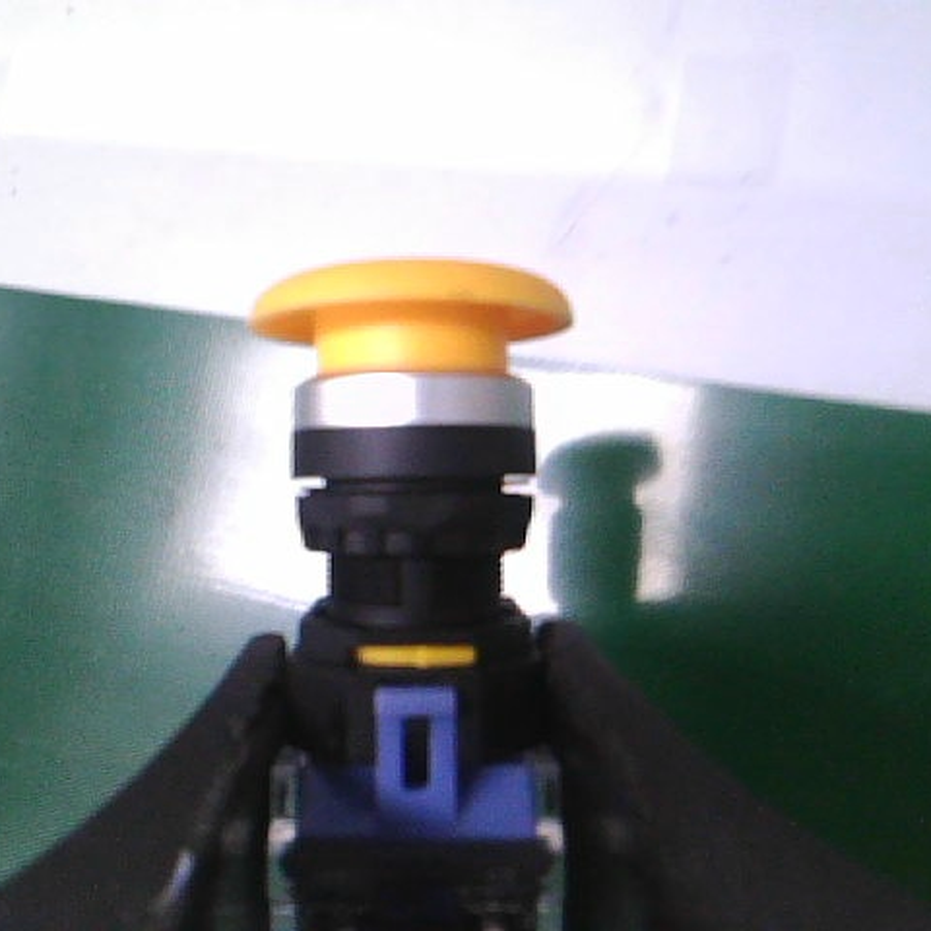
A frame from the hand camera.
(1) Confirm or deny: the yellow cap @ [392, 315] is wider than 1 inch.
Solution: no
